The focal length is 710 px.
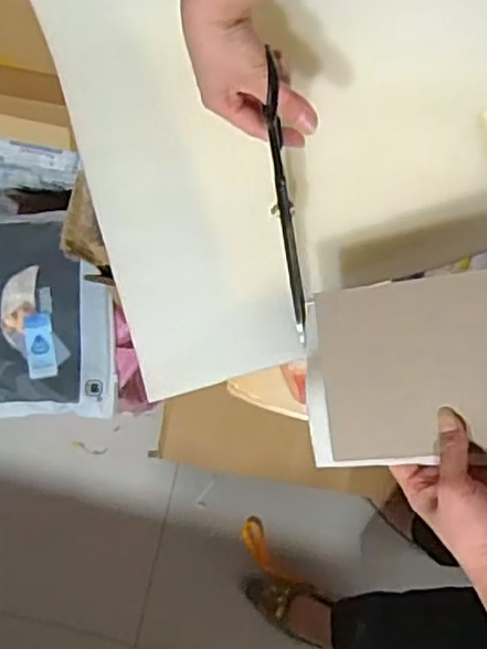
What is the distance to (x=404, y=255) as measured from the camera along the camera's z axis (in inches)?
24.85

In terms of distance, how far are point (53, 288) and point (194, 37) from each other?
59.5 cm

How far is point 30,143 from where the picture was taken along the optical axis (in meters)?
1.07

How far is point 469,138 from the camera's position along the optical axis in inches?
25.43

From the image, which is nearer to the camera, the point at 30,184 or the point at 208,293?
the point at 208,293

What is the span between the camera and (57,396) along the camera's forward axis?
3.330 feet

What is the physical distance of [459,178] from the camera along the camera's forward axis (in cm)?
64.1

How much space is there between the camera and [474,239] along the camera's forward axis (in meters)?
0.62

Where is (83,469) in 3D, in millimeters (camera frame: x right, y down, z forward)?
(-304, 274, 1305)

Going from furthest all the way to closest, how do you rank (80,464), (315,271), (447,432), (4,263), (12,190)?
(80,464)
(12,190)
(4,263)
(315,271)
(447,432)

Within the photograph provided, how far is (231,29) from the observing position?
1.691 feet

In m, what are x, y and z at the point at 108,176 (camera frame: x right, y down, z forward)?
(-0.129, -0.139, 0.666)

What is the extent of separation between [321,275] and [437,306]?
11.6cm

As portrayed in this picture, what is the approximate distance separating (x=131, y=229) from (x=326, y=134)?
7.80 inches

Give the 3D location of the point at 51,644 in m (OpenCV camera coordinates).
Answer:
(-0.343, 0.568, 1.212)

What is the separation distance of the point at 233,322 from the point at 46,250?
507 mm

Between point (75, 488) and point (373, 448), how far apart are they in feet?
2.86

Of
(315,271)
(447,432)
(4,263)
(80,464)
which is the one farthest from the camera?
(80,464)

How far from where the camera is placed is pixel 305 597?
123.9 cm

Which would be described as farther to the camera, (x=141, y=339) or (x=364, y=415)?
(x=141, y=339)

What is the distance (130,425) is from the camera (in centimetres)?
132.4

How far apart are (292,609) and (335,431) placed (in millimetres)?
780

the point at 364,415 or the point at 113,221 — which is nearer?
the point at 364,415
